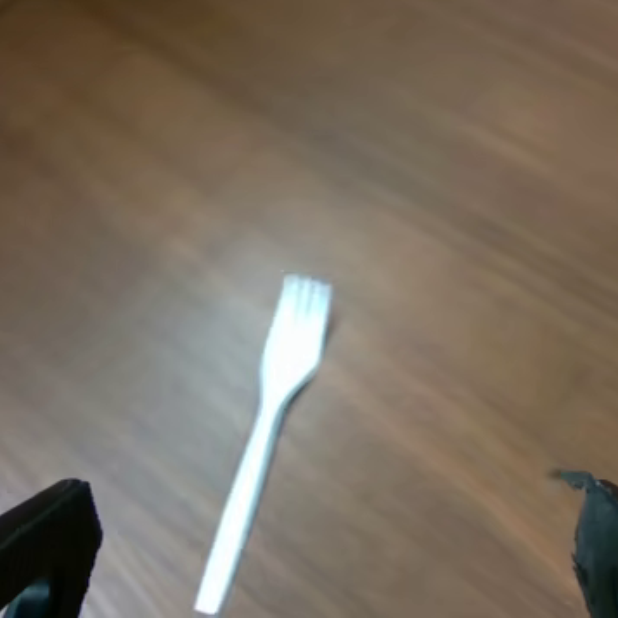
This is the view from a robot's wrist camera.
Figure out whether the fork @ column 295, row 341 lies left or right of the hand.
left

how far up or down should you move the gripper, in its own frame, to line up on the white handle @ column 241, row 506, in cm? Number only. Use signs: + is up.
-13.9

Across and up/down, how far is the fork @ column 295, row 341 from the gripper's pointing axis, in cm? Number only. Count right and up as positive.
[-2.5, -8.0]

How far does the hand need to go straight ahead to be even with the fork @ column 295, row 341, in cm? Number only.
19.7

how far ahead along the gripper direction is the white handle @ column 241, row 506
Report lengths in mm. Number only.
136

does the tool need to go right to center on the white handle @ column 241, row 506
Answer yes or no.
no

